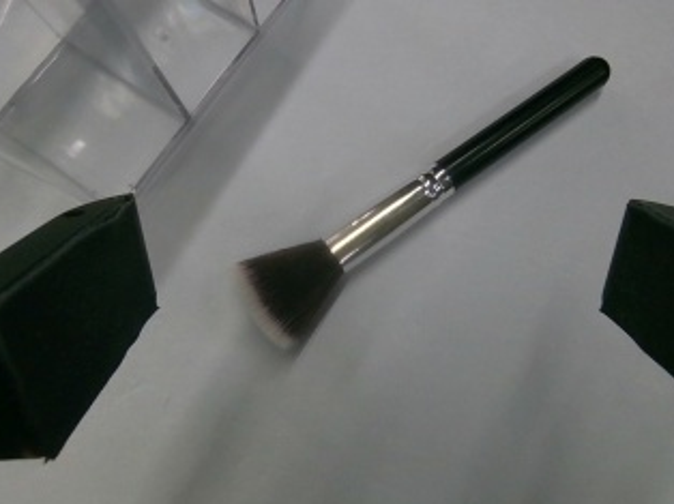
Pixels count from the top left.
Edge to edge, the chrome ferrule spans 1.1 cm.
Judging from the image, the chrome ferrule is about 4.6 cm long.
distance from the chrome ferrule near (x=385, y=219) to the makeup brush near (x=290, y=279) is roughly 3.7 cm
